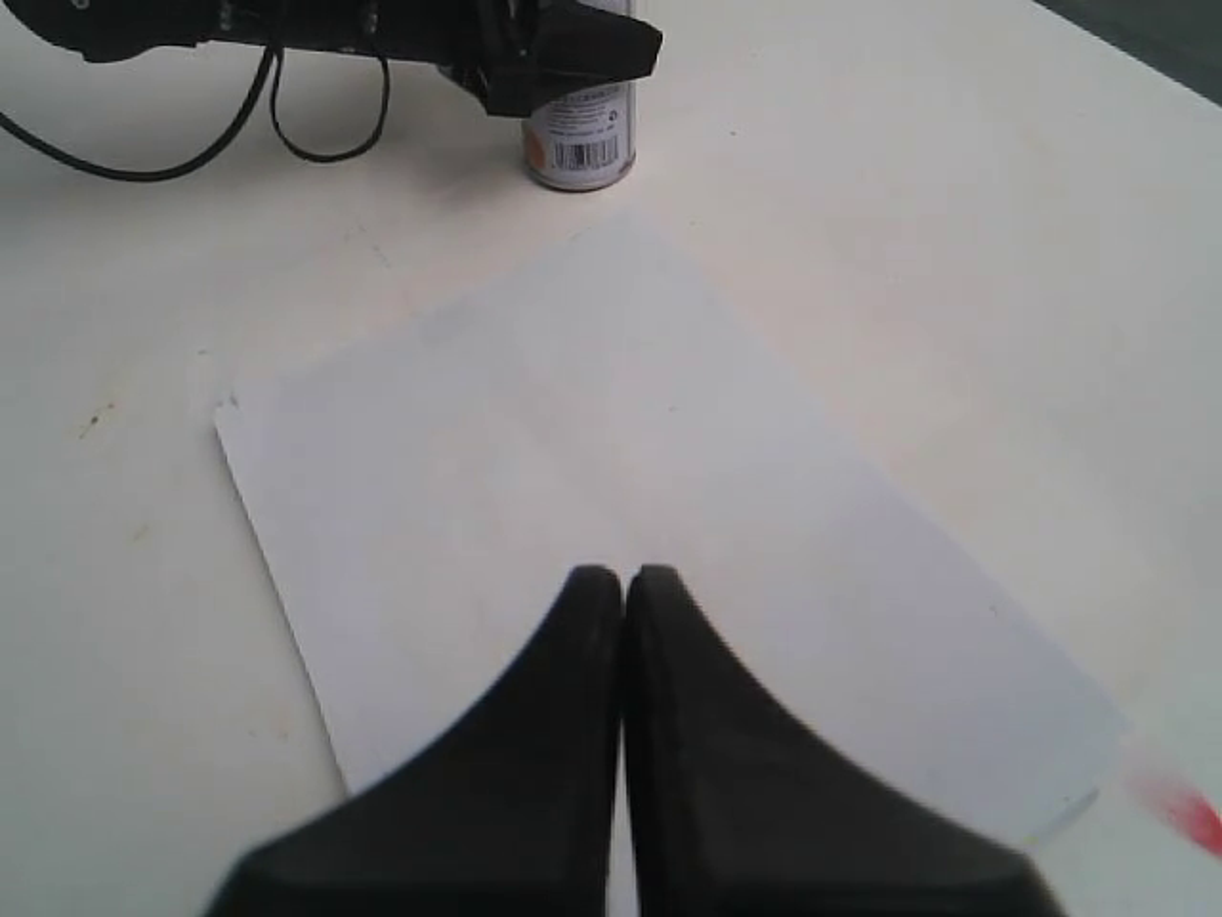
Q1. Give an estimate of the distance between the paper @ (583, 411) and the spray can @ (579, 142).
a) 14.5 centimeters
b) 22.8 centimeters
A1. a)

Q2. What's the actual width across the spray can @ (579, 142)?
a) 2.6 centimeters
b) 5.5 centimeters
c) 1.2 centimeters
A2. b)

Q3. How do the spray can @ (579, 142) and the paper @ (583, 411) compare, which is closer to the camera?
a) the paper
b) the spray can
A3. a)

